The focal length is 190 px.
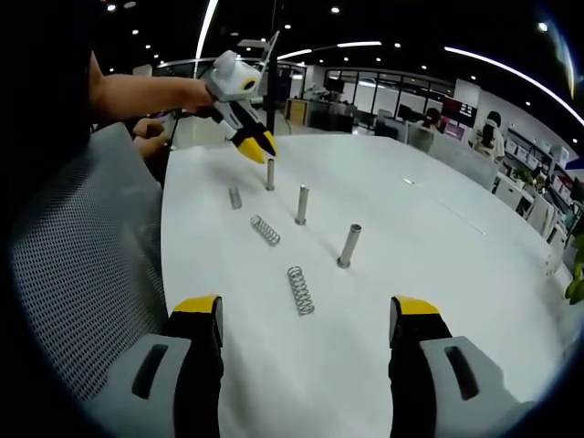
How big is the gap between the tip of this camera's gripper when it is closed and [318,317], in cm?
5.5

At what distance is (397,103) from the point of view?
4.025 metres

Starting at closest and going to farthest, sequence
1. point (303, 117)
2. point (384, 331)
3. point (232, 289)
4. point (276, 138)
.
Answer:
1. point (384, 331)
2. point (232, 289)
3. point (276, 138)
4. point (303, 117)

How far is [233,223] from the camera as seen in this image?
26.9 centimetres

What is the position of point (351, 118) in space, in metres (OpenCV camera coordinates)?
(1.273, -2.395, 4.179)

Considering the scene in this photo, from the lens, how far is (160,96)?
0.730ft

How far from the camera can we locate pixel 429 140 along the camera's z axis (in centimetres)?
161.4

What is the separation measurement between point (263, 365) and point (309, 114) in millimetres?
4818

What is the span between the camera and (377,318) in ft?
0.539

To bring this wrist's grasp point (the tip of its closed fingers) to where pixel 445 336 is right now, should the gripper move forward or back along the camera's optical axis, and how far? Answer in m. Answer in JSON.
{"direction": "back", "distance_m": 0.079}

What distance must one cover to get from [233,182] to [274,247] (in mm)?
198

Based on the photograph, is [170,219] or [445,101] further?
[445,101]

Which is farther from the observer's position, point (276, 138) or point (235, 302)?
point (276, 138)

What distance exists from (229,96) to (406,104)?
542.2 cm

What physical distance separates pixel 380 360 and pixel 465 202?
0.582 m

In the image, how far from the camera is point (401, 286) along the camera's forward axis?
0.199 metres

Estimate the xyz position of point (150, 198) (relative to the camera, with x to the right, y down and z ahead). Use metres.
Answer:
(-0.269, -0.032, 0.272)

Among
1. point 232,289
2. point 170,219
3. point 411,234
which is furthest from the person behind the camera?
point 411,234

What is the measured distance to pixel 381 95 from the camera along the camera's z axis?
13.888 ft

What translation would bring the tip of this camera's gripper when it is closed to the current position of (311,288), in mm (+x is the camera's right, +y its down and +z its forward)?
(9, 14, 67)

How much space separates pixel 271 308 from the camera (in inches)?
6.66

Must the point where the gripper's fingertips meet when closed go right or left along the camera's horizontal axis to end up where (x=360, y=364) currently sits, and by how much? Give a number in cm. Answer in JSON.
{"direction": "right", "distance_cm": 4.9}

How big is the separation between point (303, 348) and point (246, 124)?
337 mm

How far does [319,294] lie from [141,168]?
37.1 cm

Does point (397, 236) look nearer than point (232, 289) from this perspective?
No

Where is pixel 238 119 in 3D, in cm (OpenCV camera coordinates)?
(-10.8, -17.3, 30.2)

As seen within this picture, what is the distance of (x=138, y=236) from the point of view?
204mm
